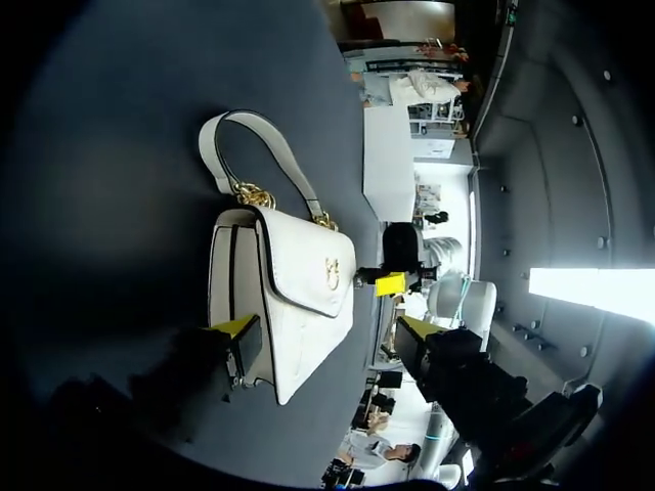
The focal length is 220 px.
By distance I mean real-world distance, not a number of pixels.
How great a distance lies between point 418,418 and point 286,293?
6036 millimetres

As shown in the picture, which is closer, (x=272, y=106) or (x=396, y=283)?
(x=272, y=106)

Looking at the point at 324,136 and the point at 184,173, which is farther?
the point at 324,136

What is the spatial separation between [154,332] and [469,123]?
5.51 meters

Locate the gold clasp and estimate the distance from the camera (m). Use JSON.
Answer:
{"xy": [332, 272], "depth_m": 0.222}

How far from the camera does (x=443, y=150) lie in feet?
14.12

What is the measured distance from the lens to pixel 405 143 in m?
0.56

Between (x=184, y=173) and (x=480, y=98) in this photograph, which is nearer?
(x=184, y=173)

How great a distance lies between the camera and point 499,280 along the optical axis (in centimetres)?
354.8

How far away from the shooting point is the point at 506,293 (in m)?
3.30

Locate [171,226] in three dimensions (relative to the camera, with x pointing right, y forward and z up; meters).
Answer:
(-0.096, 0.109, 0.011)

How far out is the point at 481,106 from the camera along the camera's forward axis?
2.99 m

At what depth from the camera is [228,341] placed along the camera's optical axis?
0.07 metres

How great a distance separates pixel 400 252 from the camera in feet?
1.19

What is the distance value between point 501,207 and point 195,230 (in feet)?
17.25

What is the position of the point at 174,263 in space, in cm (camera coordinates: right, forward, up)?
(-9.6, 11.2, -1.2)

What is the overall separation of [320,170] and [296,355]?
26.3 centimetres

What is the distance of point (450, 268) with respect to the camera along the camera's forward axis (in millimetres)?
441
